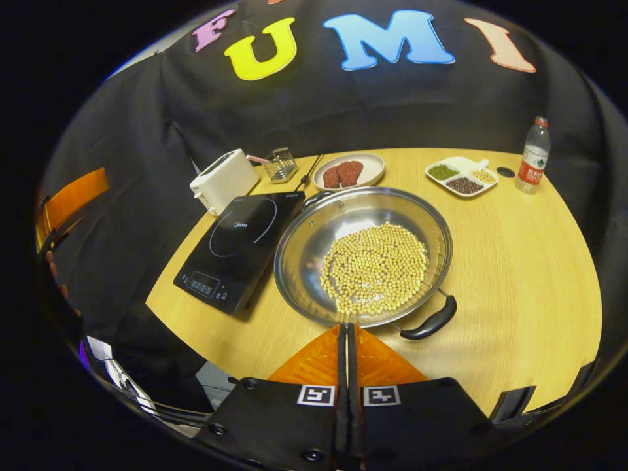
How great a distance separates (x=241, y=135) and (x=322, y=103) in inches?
15.82

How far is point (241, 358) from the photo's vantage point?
29.3cm

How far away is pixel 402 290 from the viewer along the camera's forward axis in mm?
273

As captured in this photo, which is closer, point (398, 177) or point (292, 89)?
point (398, 177)

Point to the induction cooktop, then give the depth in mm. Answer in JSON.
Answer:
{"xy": [235, 248], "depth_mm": 430}

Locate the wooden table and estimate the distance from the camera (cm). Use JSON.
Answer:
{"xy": [528, 261], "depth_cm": 20.8}

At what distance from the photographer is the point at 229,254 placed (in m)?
0.42

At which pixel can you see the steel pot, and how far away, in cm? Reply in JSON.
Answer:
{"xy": [362, 256], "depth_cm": 34.4}

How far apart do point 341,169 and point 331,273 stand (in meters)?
0.36

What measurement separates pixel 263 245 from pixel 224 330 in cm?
20.9

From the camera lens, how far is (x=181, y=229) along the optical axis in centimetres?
119.5

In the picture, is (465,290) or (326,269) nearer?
(465,290)

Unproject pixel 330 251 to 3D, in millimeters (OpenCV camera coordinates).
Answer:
(30, 33, 375)

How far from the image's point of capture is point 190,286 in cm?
40.0

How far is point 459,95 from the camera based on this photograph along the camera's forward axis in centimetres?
37.1

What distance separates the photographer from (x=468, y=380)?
0.15m

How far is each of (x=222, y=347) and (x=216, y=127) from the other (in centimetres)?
94.4

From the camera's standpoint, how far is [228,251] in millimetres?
432

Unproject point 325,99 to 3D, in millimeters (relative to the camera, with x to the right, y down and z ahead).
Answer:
(15, -522, 572)
